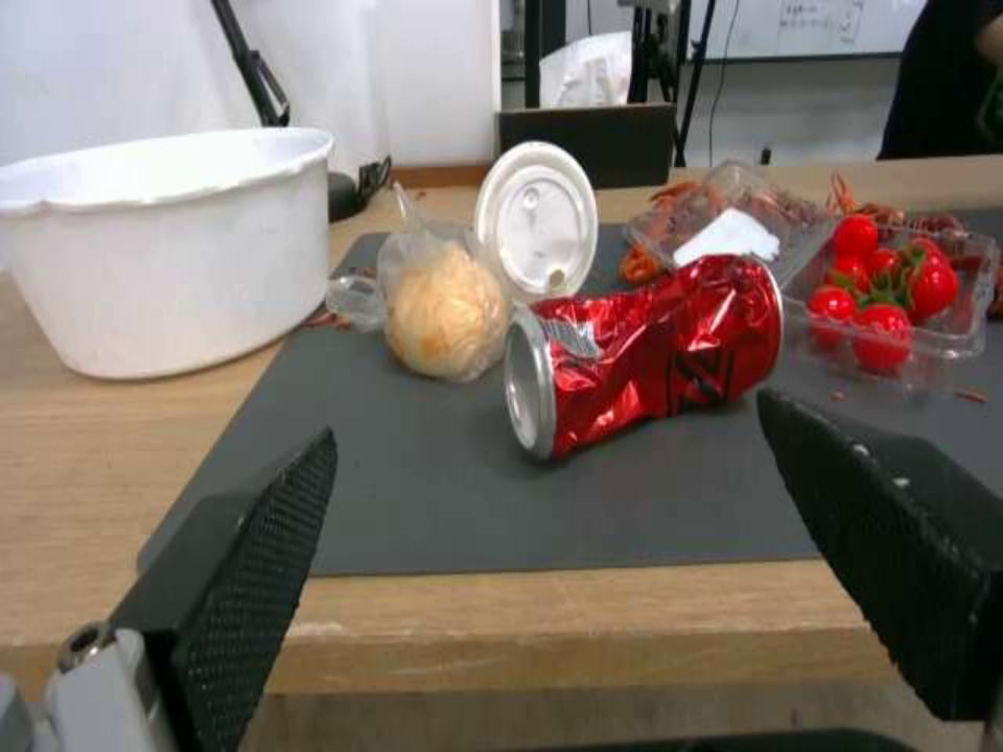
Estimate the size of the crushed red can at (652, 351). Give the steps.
True size ≈ 13.9 cm
Opposite edges: (506, 391), (782, 316)
Size in the image = √((782 - 506)² + (391 - 316)²) = 286 px
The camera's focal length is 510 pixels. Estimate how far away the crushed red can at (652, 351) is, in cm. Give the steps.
Depth = focal length · true size / size in the image = 510 · 13.9 / 286 = 24.8 cm
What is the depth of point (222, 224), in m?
0.301
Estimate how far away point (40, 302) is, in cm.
30.6
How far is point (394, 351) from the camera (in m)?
0.324
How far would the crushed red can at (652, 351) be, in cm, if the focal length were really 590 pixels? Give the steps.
Depth = focal length · true size / size in the image = 590 · 13.9 / 286 = 28.7 cm
